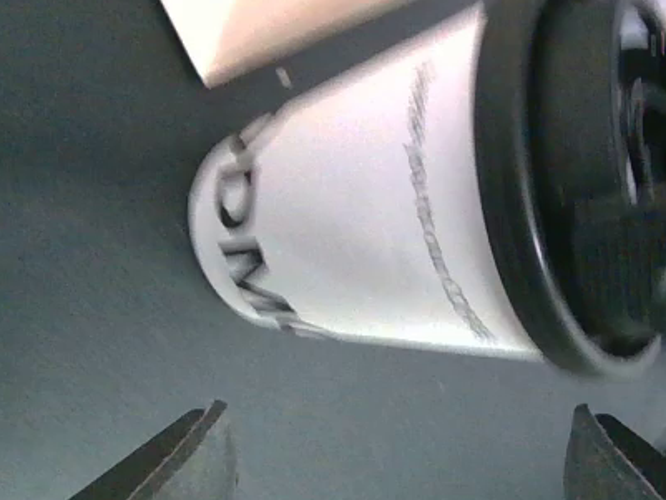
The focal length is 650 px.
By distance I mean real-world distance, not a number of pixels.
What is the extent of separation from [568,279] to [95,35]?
13.8 cm

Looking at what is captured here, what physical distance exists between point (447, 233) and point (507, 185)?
1.7 centimetres

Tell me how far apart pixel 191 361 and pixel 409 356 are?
0.100 metres

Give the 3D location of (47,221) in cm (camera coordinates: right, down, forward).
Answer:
(-6.8, -0.7, 16.3)

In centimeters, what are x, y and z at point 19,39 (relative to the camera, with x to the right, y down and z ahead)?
(-7.6, -5.1, 16.3)

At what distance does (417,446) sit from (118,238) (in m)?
0.143

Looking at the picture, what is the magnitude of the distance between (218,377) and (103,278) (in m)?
0.044

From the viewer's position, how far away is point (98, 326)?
16.8 cm

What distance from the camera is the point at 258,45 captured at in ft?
0.625

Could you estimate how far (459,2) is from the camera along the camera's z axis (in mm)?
327

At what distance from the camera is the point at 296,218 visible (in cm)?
15.1

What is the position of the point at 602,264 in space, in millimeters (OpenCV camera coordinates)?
(46, 3, 107)

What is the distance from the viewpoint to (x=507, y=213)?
0.108m

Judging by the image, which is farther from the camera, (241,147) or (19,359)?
(241,147)

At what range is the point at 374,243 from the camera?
13.5cm

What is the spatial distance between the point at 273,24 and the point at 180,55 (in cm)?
3.8

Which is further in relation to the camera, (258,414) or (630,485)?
(258,414)

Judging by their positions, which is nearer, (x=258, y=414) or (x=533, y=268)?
(x=533, y=268)

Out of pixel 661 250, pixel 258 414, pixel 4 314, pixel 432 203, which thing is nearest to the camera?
pixel 661 250

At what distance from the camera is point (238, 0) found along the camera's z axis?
0.591ft

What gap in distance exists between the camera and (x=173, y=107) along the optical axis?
0.193m

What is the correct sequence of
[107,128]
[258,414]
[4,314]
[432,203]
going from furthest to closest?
[258,414] > [107,128] > [4,314] > [432,203]

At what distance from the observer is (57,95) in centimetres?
16.8
